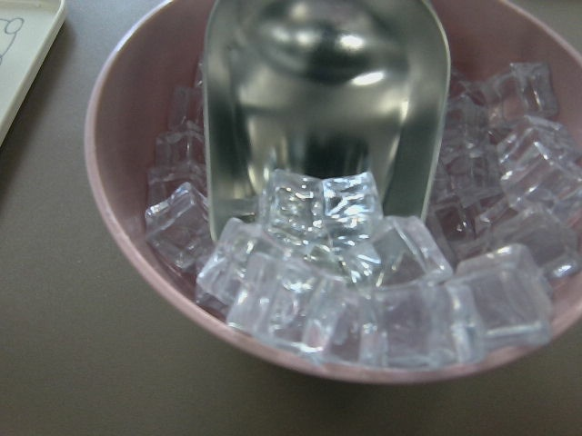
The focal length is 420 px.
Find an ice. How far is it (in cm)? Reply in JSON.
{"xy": [500, 281], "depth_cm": 12.6}
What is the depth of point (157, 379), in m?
0.206
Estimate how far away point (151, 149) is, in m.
0.198
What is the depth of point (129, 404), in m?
0.201
